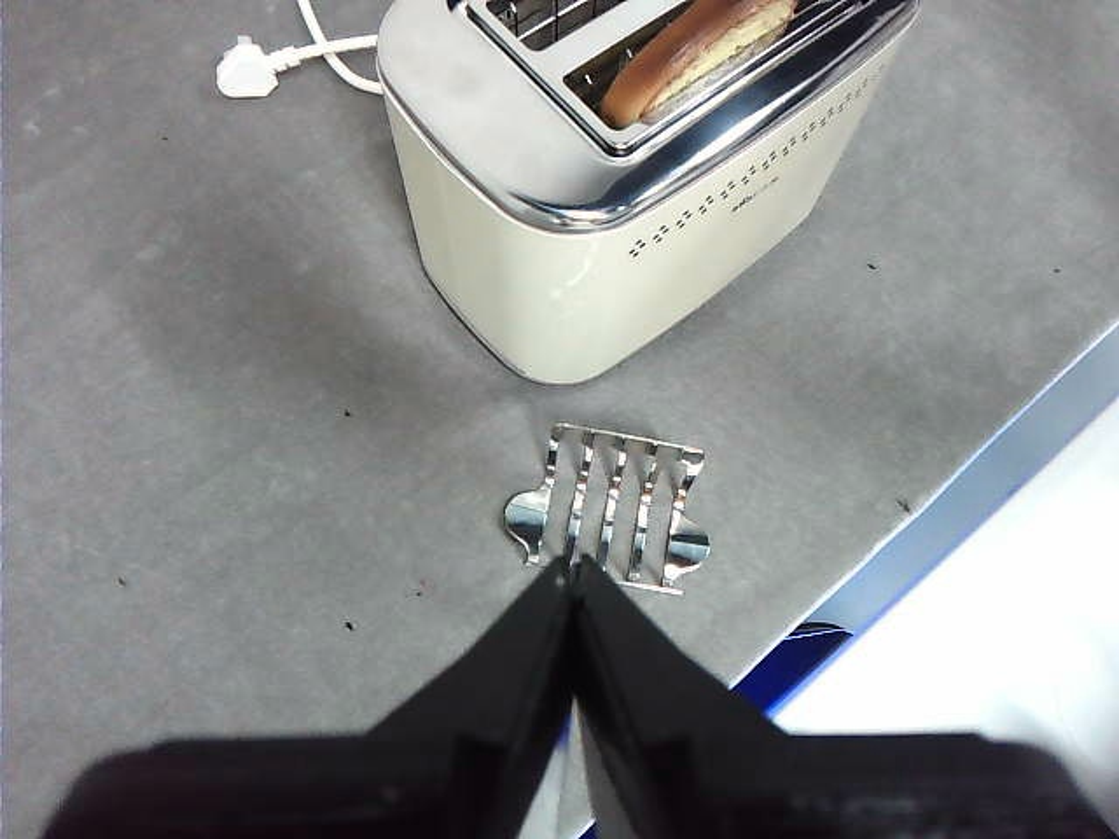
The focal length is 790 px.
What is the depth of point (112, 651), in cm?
41.4
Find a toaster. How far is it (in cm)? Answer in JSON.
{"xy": [572, 235], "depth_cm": 32.1}
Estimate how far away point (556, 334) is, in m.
0.406
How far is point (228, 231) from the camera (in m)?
0.510
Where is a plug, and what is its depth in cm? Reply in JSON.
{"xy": [247, 70], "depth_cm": 53.4}
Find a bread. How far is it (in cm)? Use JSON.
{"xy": [712, 34], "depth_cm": 33.6}
